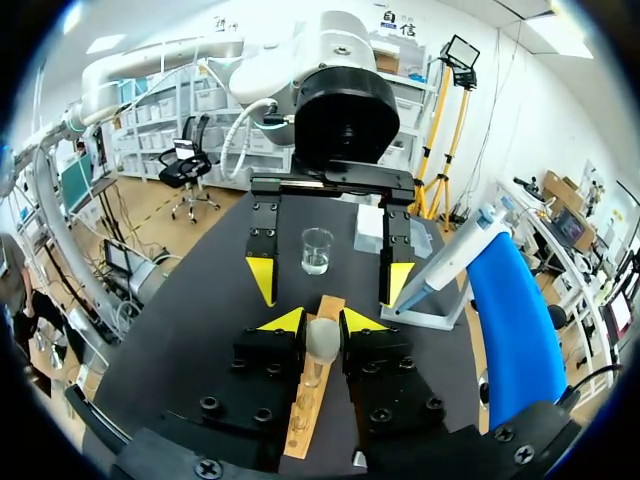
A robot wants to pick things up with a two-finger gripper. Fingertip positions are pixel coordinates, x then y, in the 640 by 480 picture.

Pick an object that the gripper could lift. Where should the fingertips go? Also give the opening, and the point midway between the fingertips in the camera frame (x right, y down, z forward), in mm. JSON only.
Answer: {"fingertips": [[296, 246], [336, 250]], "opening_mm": 83, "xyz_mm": [-16, 33, 444]}

